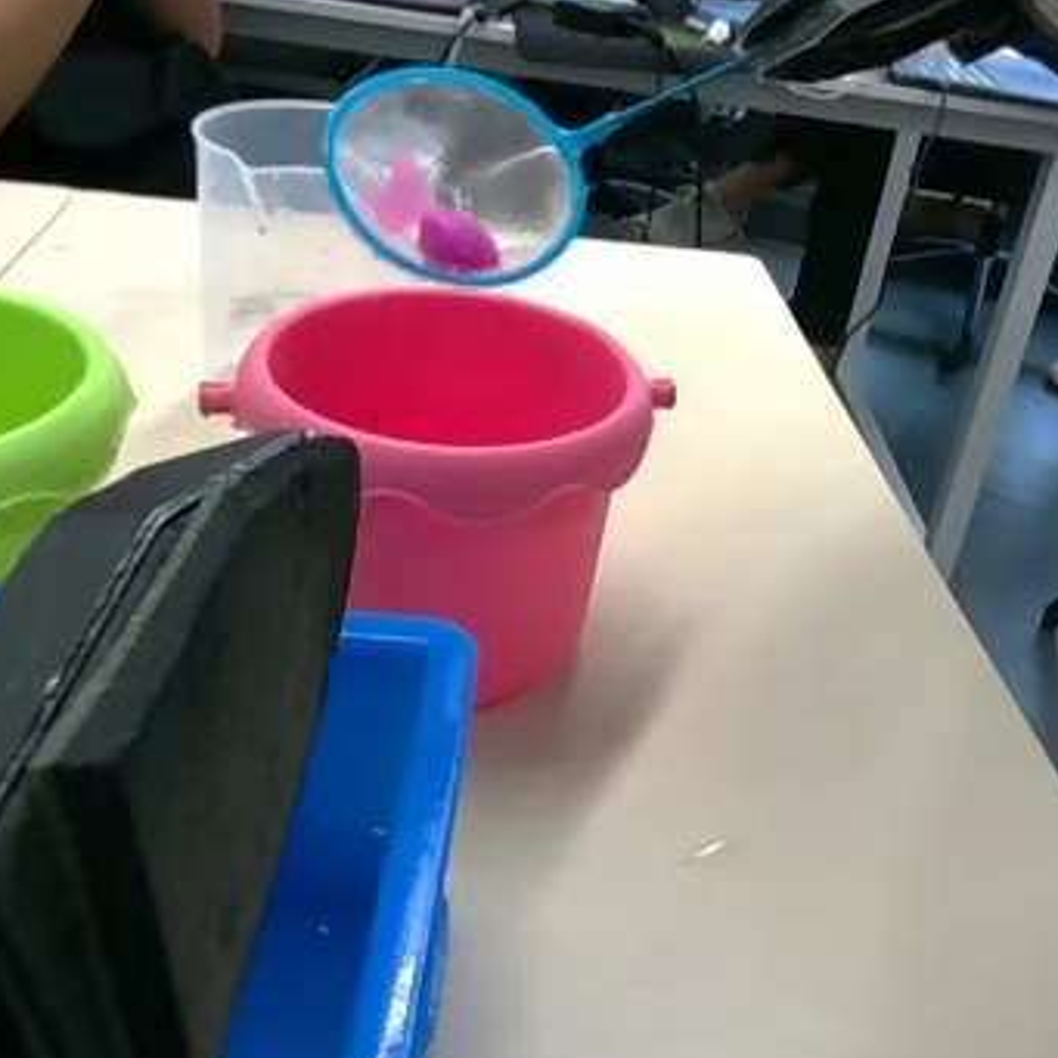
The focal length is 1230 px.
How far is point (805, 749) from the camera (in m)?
0.389
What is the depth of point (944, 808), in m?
0.375
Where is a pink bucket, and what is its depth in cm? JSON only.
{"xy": [463, 457], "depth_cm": 32.3}
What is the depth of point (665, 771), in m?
0.370
